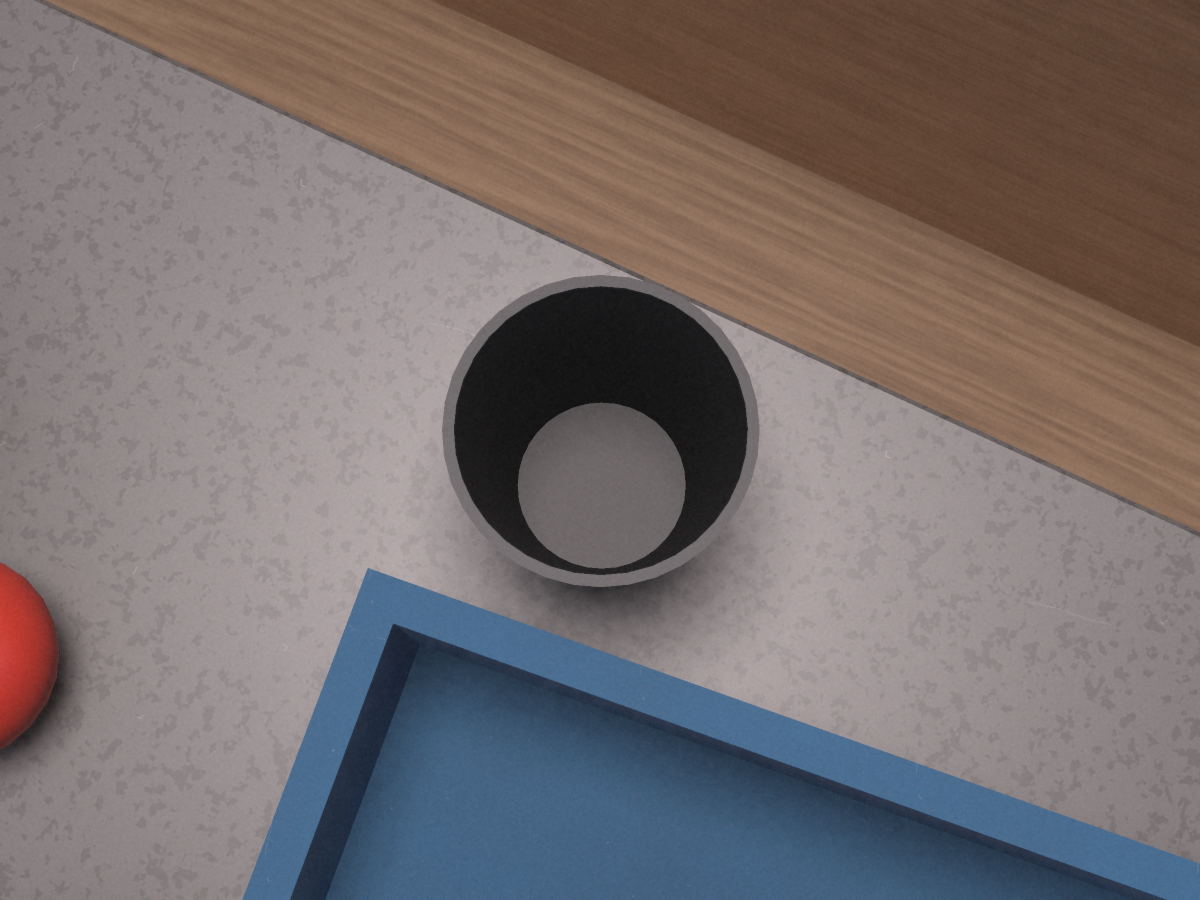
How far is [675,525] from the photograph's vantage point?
569 millimetres

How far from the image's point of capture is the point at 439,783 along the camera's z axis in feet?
1.83

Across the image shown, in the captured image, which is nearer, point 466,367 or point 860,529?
point 466,367

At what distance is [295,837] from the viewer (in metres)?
0.48

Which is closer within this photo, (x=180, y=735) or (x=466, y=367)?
(x=466, y=367)

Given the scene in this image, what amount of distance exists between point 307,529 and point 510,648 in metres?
0.11

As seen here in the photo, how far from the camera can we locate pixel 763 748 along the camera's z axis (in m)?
0.49

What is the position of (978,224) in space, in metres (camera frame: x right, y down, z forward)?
(0.272, -0.162, 1.367)

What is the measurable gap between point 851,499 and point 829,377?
0.04 m

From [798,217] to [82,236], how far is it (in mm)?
887

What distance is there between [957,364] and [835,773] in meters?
0.94

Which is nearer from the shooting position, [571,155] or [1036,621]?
[1036,621]

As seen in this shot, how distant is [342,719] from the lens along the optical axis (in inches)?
19.27

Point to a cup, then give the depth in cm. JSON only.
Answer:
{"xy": [600, 430], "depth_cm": 57.5}

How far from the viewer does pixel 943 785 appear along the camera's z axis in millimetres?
486

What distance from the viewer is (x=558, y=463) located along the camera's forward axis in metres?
0.57

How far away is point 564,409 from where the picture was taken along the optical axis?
574mm

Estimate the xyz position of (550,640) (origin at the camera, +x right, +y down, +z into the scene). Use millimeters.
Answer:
(-13, 49, 493)
